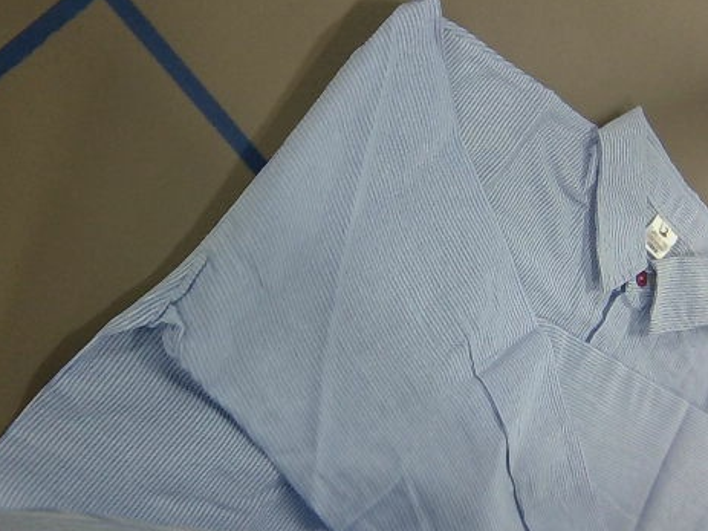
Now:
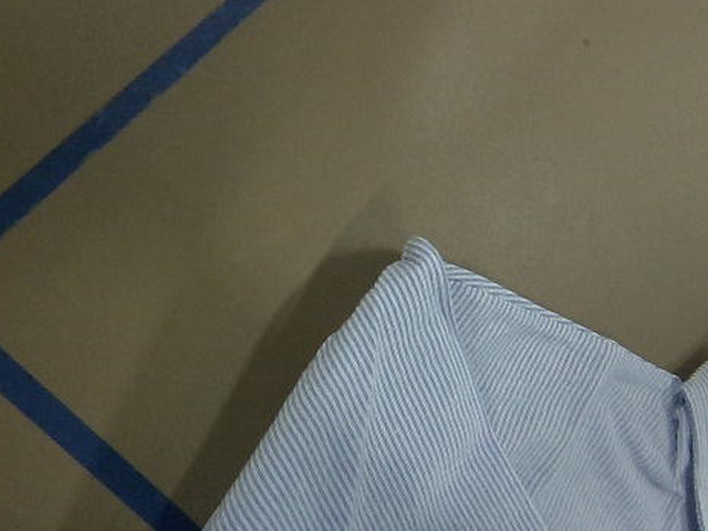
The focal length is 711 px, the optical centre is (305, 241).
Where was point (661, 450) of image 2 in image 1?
[576, 172]
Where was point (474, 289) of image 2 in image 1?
[458, 37]
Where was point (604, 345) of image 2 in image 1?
[544, 92]
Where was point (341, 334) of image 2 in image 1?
[368, 42]
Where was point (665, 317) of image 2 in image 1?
[593, 82]
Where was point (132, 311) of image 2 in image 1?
[232, 15]
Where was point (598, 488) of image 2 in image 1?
[528, 189]
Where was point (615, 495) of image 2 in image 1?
[540, 195]
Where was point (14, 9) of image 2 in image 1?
out of view
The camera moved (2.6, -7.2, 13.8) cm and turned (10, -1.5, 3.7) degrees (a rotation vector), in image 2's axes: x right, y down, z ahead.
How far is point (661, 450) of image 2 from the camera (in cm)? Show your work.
Same point in image 1: (576, 172)
Lens distortion: small
Without the rotation = (576, 172) rotated by (-10, 1.5, -3.7) degrees = (595, 278)
Shift in y = 278 − 450 = -172 px
Pixels from centre = 278 − 241 = 37 px
Depth = (focal length × move down − pixels from centre × move ahead) / shift = (711 × (-7.2) − 37 × 13.8) / (-172) = (-5119.2 − 510.6) / (-172) = -5629.8 / (-172) = 32.7 cm
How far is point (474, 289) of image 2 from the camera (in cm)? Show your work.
Same point in image 1: (458, 37)
Lens distortion: small
Without the rotation = (458, 37) rotated by (-10, 1.5, -3.7) degrees = (463, 156)
Shift in y = 156 − 289 = -133 px
Pixels from centre = 156 − 241 = -85 px
Depth = (focal length × move down − pixels from centre × move ahead) / shift = (711 × (-7.2) − (-85) × 13.8) / (-133) = (-5119.2 − (-1173)) / (-133) = -3946.2 / (-133) = 29.7 cm
